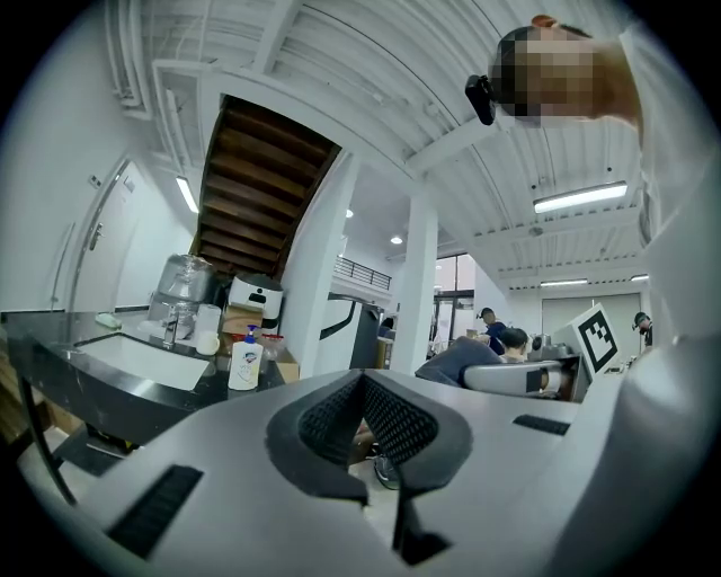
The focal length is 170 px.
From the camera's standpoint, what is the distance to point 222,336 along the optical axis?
1.12 m

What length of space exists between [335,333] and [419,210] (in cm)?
156.3

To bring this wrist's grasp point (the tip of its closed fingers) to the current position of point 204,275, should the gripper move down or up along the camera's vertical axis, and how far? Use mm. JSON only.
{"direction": "up", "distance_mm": 174}

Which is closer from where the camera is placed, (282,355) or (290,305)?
(282,355)

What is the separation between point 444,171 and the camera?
164.4 centimetres

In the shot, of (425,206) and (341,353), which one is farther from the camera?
(425,206)

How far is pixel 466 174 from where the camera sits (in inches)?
61.96

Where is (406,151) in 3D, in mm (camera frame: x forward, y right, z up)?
(1537, 502, 1497)

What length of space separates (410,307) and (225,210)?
7.886 ft

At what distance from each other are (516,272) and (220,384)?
17.541 feet

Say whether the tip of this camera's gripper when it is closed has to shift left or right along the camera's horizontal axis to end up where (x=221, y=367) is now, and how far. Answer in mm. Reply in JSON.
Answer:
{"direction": "left", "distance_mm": 536}

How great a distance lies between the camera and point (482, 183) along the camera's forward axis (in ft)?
5.28

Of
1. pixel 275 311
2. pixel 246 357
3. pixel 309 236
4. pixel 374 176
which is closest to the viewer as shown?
pixel 246 357

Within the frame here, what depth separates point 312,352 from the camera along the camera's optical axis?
42.64 inches

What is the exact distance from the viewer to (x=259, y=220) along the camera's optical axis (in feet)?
6.29

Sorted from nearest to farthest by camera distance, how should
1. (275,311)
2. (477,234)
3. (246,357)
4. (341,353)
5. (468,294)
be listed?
(246,357) → (341,353) → (275,311) → (477,234) → (468,294)

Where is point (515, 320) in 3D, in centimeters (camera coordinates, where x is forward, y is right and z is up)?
(419.2, 486.6, -103.5)

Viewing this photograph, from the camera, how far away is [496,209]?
6.279ft

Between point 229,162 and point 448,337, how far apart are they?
7348mm

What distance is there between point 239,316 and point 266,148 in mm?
1685

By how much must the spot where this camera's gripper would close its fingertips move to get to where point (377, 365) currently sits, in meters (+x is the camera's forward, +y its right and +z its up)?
(1.587, 0.178, -0.773)

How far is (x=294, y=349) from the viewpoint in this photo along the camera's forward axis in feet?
3.97

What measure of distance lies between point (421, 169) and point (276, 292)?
200.4 centimetres

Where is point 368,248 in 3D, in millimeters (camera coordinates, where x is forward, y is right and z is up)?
(6709, 344, 1582)

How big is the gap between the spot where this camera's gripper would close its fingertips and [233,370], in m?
0.51

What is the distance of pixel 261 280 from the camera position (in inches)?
60.57

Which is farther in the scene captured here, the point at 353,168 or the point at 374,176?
the point at 374,176
